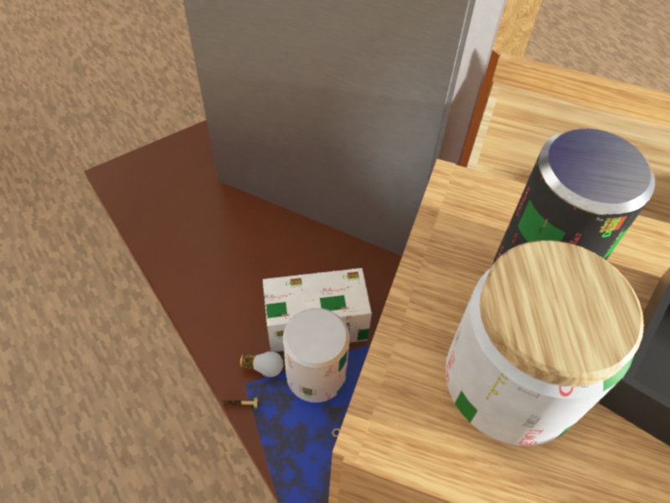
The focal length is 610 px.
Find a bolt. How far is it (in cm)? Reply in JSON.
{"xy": [243, 402], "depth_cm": 73.8}
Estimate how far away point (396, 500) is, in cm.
40.2
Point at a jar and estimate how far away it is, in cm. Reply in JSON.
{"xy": [542, 341], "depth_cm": 30.8}
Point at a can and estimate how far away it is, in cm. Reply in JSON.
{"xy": [316, 354], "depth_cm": 66.7}
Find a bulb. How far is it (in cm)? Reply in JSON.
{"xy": [264, 363], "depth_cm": 74.7}
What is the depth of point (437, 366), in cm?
41.1
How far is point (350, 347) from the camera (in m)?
0.794
